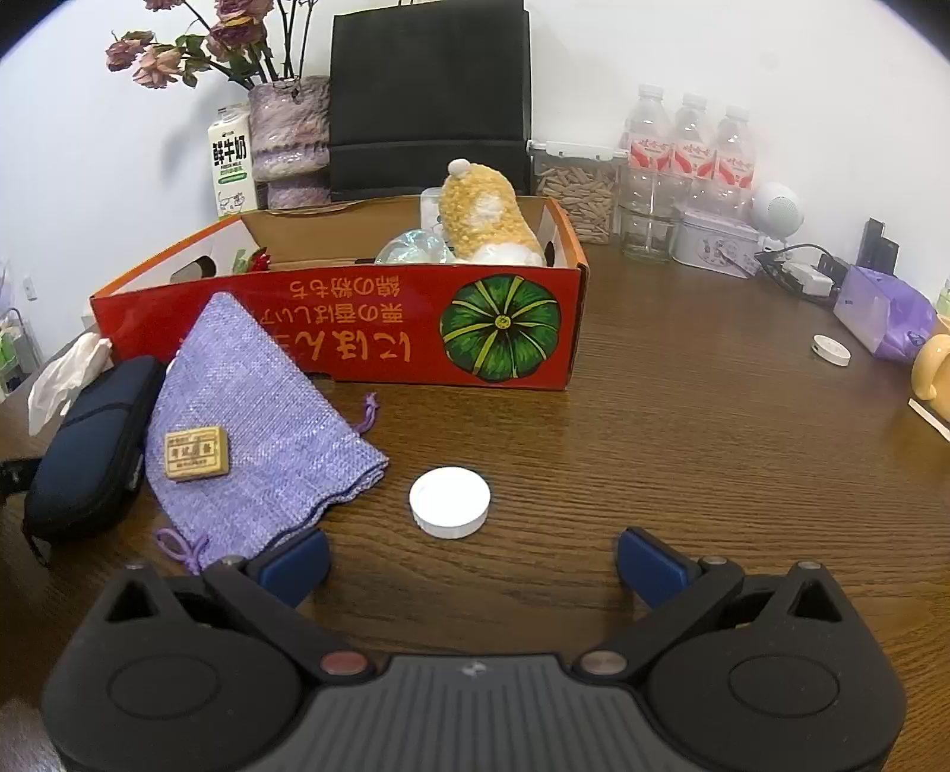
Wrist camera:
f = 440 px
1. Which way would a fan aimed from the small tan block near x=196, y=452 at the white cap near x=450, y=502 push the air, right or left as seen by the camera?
right
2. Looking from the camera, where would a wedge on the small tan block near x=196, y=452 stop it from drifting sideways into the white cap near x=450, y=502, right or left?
right
